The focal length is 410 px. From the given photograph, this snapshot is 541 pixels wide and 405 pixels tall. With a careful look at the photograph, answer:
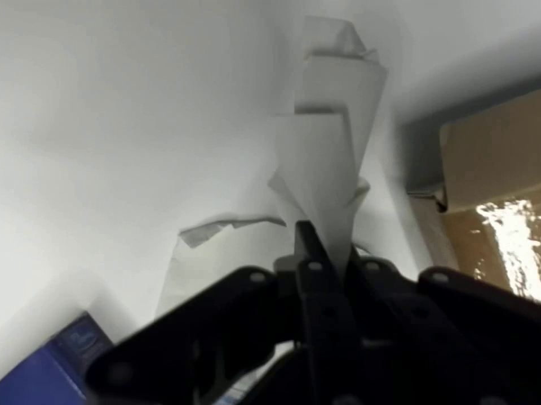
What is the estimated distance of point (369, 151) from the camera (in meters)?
0.231

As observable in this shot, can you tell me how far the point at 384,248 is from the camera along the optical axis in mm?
234

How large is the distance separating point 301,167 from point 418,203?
0.090 meters

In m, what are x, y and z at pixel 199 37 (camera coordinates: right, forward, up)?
(-0.040, 0.229, 0.092)

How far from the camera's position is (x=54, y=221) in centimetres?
23.8

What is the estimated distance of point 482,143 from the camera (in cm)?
19.2

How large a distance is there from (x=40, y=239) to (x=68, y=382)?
0.285 ft

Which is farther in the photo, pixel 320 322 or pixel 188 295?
pixel 188 295

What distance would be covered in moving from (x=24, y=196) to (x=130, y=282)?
3.23 inches

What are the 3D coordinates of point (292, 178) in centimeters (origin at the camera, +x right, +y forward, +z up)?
(0.8, 16.4, 1.0)

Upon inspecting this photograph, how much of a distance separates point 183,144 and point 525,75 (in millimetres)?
186

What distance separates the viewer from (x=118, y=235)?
238mm

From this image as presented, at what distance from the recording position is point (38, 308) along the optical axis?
242 mm

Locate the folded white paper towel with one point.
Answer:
(323,152)

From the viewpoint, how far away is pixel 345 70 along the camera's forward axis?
158 millimetres

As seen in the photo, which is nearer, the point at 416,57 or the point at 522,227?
the point at 522,227

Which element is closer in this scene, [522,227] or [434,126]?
[522,227]

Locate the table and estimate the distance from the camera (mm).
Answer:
[48, 140], 235 mm

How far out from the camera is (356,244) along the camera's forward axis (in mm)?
235
